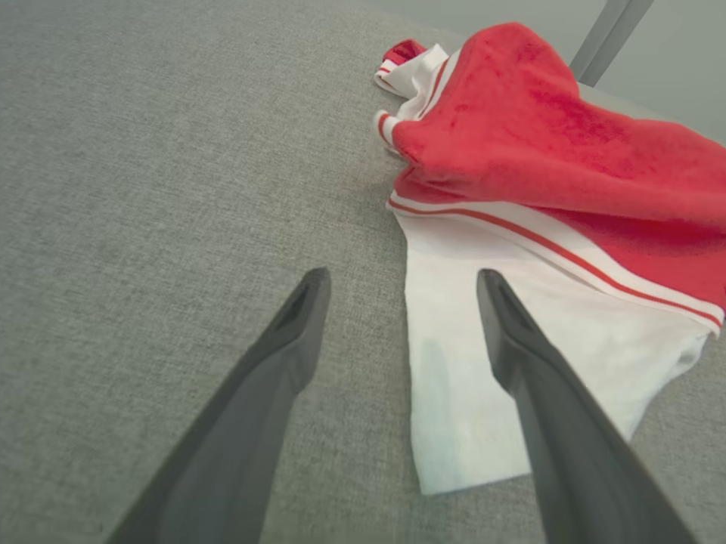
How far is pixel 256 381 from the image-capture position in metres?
0.072

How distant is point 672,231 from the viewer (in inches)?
6.60

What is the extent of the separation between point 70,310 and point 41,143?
8.4 centimetres

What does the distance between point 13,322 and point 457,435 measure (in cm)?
14.5

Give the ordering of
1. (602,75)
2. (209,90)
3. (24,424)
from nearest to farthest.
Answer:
(24,424) → (209,90) → (602,75)

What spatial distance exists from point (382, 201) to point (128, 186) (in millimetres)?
103

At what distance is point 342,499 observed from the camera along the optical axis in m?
0.110

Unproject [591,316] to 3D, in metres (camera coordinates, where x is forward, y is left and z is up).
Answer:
(0.145, -0.094, -0.019)

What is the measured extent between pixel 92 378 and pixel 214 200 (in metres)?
0.075

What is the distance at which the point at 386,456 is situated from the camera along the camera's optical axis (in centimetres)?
11.7

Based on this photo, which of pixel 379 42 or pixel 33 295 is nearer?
pixel 33 295

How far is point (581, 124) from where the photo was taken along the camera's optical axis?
16.1 cm

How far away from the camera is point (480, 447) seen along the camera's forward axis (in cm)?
12.0

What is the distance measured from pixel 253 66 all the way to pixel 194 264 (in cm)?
13.7

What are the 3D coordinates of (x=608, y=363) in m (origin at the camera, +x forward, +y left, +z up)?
(0.130, -0.091, -0.034)

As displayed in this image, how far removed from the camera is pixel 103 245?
0.136 m

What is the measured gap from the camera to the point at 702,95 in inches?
22.93

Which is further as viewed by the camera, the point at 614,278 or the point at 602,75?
the point at 602,75

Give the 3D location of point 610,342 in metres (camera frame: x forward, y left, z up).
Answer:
(0.135, -0.096, -0.027)

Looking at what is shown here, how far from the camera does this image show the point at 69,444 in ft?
0.348

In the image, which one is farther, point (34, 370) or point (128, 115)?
point (128, 115)

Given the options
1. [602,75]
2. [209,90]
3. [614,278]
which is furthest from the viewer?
[602,75]

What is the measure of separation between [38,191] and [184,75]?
9.5 cm
